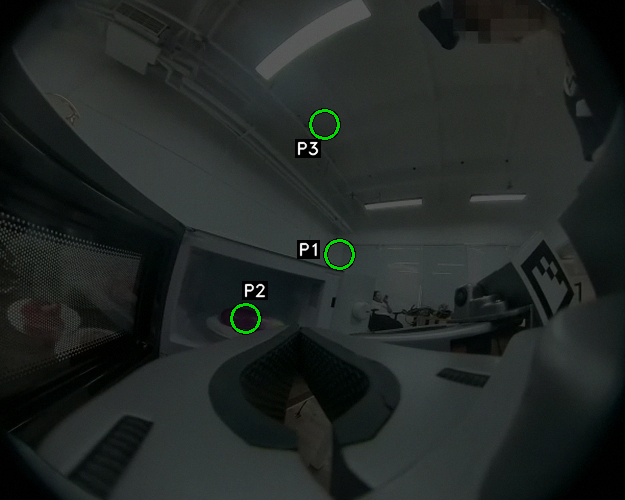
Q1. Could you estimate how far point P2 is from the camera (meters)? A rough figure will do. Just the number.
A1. 0.3

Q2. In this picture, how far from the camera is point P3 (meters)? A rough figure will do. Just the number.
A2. 2.4

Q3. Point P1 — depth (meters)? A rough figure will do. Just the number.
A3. 4.6

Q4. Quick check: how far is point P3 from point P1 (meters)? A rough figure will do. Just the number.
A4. 3.3

